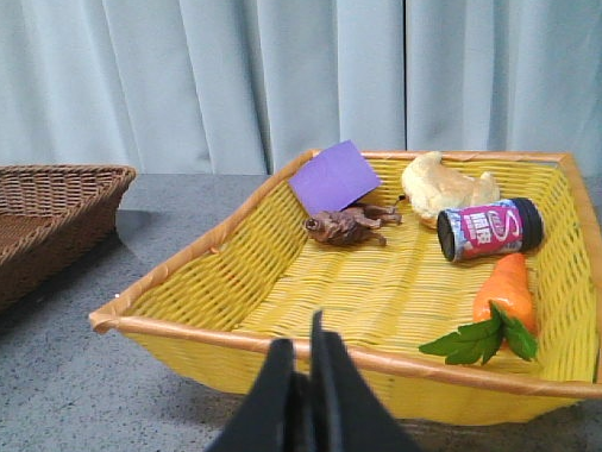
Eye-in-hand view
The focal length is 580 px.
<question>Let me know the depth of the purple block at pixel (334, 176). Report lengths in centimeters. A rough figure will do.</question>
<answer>59 cm</answer>
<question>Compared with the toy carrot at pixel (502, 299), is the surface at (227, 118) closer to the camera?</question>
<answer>no</answer>
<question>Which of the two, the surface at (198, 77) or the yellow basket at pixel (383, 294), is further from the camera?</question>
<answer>the surface at (198, 77)</answer>
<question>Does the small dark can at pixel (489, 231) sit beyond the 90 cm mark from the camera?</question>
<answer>no</answer>
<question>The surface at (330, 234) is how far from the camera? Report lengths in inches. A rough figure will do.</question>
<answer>22 in</answer>
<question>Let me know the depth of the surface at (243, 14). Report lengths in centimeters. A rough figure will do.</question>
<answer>76 cm</answer>
